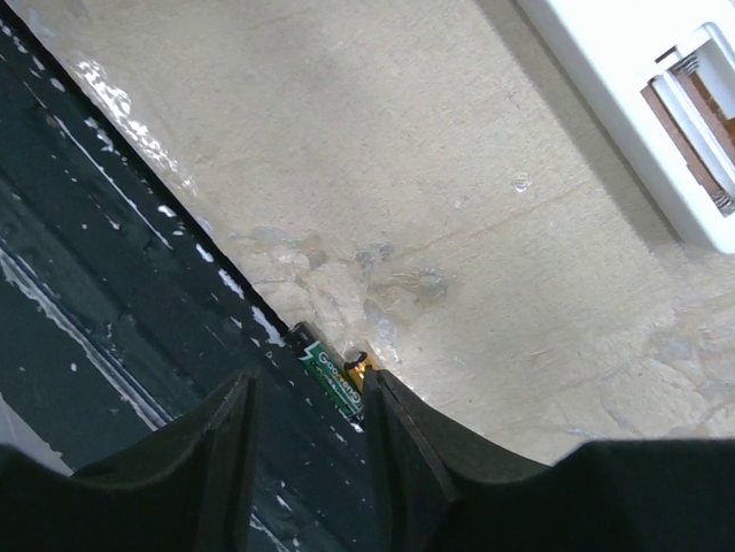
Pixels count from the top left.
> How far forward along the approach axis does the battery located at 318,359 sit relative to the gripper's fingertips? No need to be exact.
25 mm.
